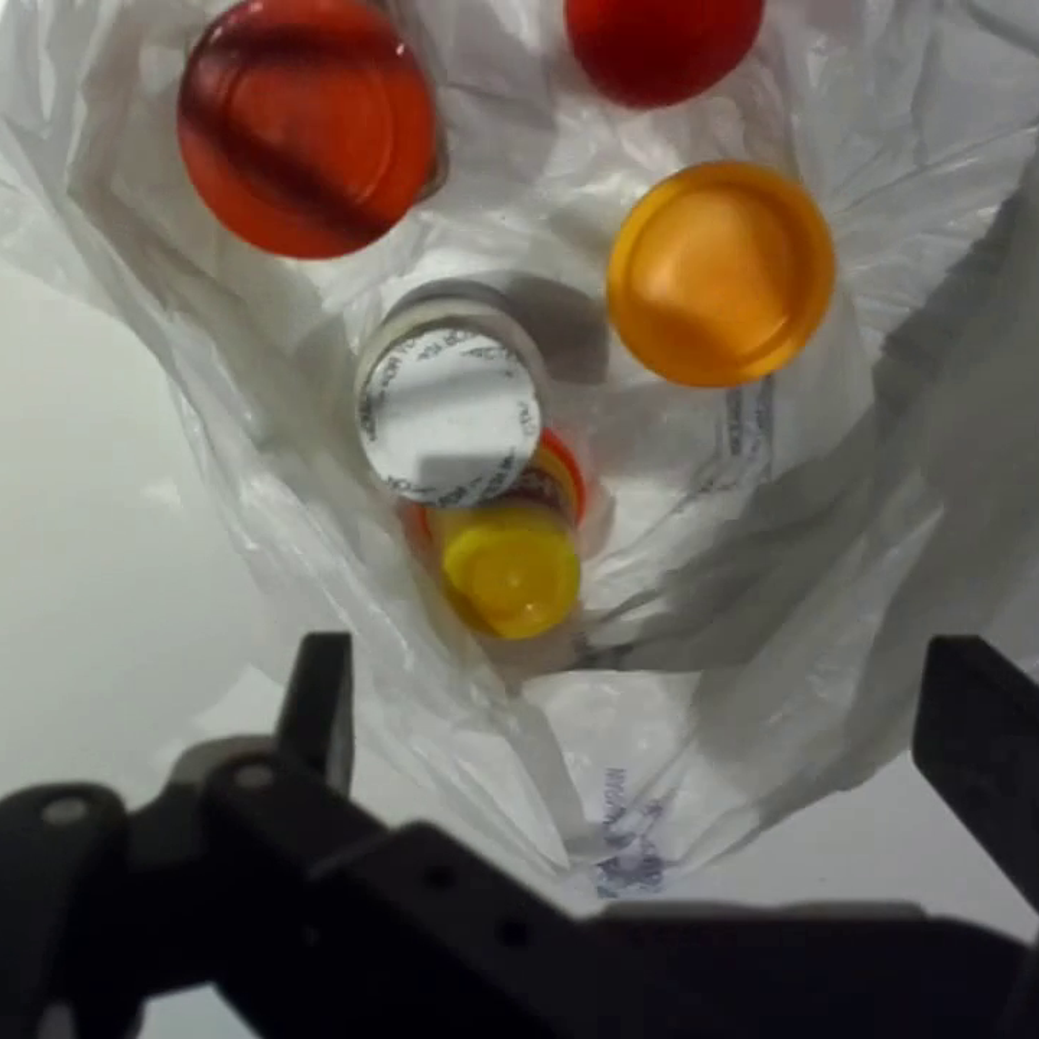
- Does the orange tub fit in 4 inches of space side to side?
- yes
- Now determine: the orange tub or the yellow-capped jar, which is farther from the camera?
- the yellow-capped jar
